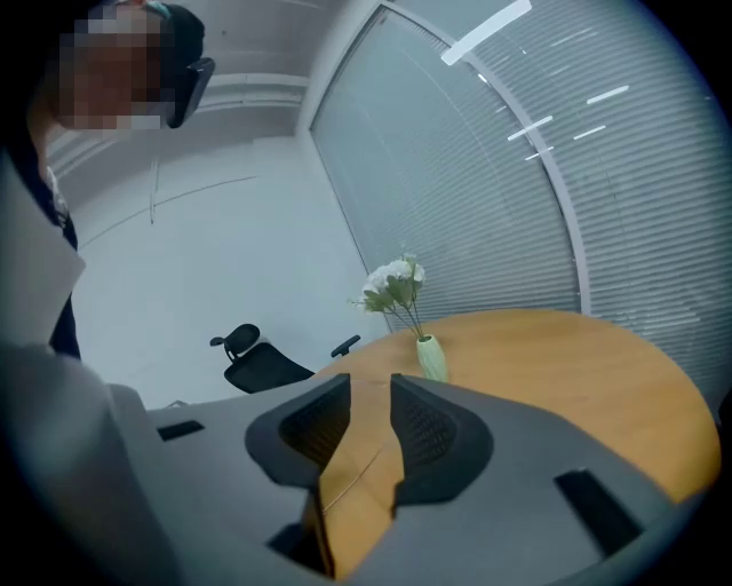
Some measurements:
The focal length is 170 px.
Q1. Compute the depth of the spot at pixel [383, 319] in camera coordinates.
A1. 125.9 centimetres.

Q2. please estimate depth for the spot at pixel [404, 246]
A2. 86.0 centimetres.

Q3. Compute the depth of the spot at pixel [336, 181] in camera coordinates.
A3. 109.8 centimetres.

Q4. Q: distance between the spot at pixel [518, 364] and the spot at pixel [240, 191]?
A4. 175.7 centimetres.

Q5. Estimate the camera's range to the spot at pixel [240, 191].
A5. 103.5 centimetres.

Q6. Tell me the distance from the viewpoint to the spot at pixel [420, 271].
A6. 33.8 centimetres.

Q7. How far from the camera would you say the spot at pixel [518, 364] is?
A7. 28.5 centimetres.

